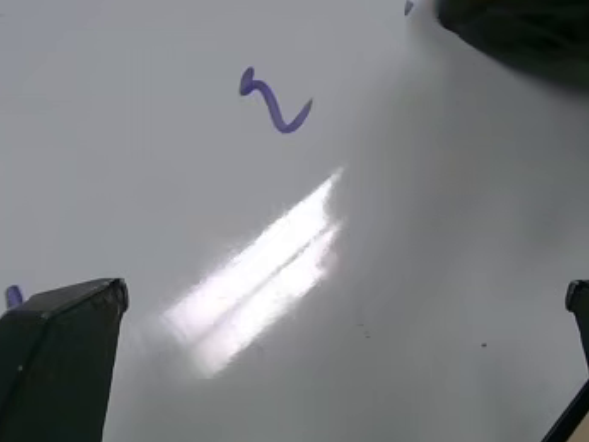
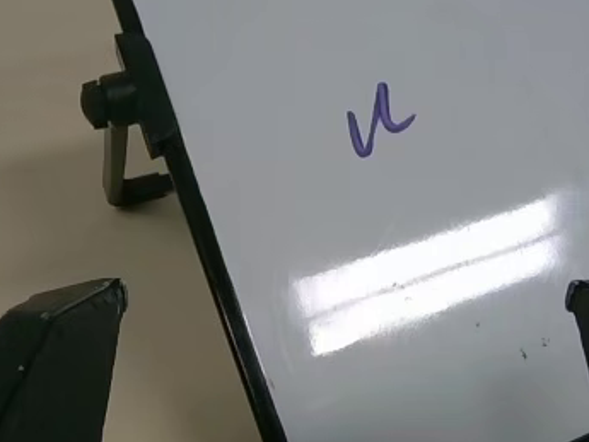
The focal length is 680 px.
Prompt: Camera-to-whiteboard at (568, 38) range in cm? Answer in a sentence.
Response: The distance between the lens and the whiteboard at (568, 38) is 19.7cm.

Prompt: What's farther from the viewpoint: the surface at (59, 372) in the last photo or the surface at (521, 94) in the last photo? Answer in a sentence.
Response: Of the two, the surface at (59, 372) in the last photo and the surface at (521, 94) in the last photo, the farther is the surface at (521, 94) in the last photo.

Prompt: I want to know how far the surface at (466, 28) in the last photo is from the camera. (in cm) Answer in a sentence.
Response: In camera coordinates, the surface at (466, 28) in the last photo has a depth of 19.1cm.

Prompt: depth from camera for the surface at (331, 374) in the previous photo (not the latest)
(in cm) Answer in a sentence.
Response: The camera sees the surface at (331, 374) in the previous photo (not the latest) at a depth of 15.4cm.

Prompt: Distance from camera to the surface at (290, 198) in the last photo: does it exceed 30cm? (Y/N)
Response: N.

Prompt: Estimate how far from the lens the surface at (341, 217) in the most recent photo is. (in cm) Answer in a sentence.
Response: Seen from the camera, the surface at (341, 217) in the most recent photo lies at a depth of 16.4cm.

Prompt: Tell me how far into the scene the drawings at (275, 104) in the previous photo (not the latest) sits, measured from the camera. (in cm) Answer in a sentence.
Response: The drawings at (275, 104) in the previous photo (not the latest) appears at a camera distance of 18.1cm.

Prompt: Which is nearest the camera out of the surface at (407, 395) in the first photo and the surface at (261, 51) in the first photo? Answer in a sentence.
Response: Measured from the camera, the closer of the surface at (407, 395) in the first photo and the surface at (261, 51) in the first photo is the surface at (407, 395) in the first photo.

